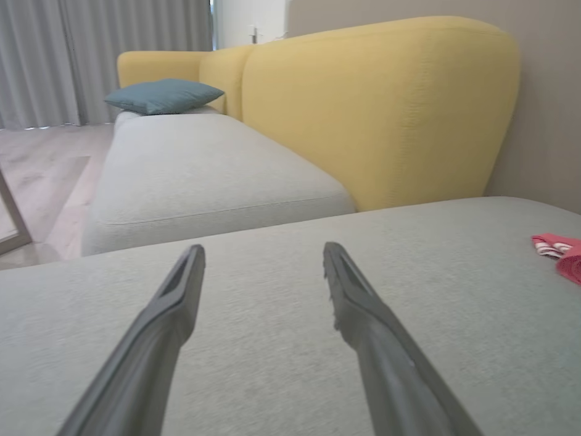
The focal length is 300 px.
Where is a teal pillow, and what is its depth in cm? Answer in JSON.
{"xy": [165, 97], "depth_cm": 148.2}
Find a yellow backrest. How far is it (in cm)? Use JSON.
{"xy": [382, 97], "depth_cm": 60.3}
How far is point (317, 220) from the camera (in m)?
0.447
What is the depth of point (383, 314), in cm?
7.6
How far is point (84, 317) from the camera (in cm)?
26.2
